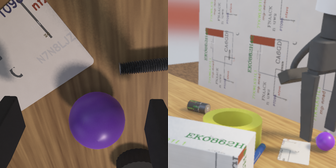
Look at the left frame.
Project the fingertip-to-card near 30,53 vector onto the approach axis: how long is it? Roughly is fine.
3 centimetres

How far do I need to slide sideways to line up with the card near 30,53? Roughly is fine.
left: 3 centimetres

